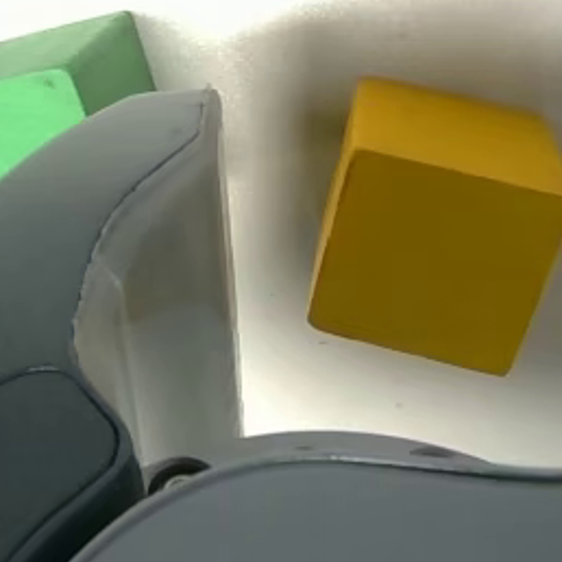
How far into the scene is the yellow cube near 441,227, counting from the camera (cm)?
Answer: 15.2 centimetres.
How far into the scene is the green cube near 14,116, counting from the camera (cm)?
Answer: 15.9 centimetres.
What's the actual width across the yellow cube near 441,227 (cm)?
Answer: 4.1 centimetres.
